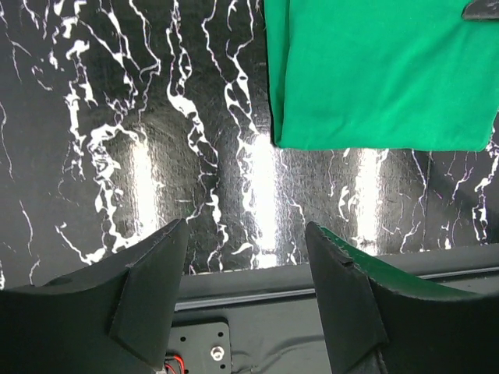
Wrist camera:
side shift to align with the green fabric at (380, 73) - 133mm right
forward distance from the gripper tips along the approach axis to the green fabric at (380, 73) - 210mm
